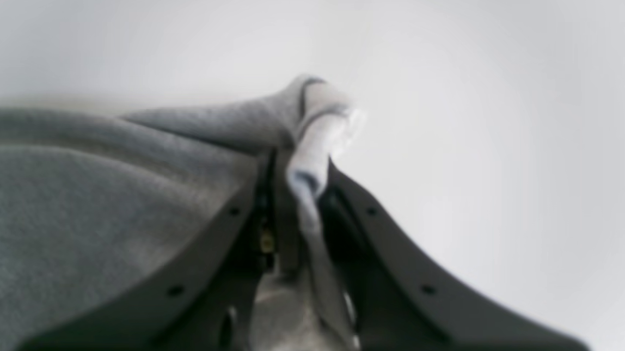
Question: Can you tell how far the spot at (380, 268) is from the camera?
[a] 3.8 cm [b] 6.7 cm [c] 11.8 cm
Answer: b

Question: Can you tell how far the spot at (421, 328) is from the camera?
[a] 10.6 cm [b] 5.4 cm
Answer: b

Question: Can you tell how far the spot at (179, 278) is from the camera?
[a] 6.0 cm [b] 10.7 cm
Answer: a

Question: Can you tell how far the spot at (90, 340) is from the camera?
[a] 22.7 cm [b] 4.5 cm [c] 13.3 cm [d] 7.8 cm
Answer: b

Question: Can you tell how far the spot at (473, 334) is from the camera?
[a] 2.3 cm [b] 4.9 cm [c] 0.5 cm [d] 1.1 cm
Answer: b

